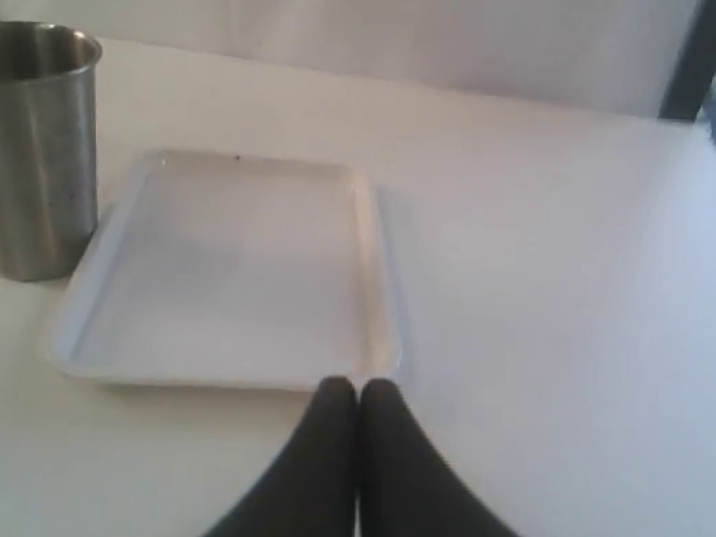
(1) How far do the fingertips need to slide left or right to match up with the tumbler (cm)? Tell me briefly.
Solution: About 16.1 cm left.
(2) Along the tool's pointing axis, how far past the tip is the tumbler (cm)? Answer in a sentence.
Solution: It's 23.1 cm.
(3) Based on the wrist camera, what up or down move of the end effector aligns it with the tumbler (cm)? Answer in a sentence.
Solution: It's 1.3 cm up.
